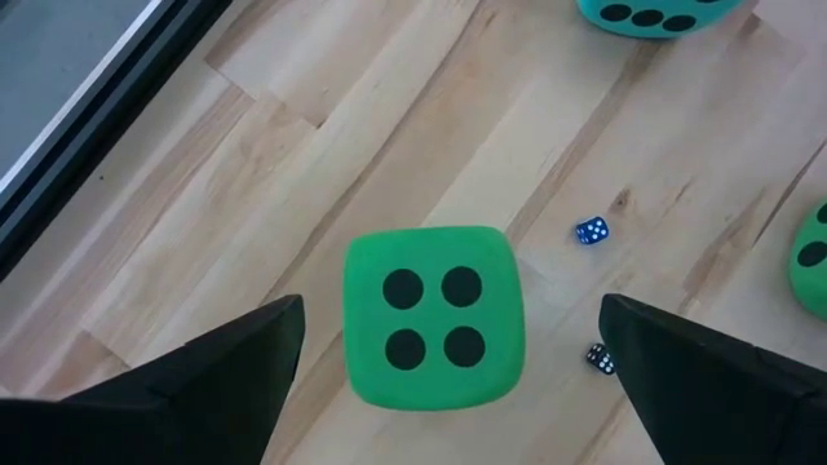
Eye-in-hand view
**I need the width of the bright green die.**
7.7 centimetres

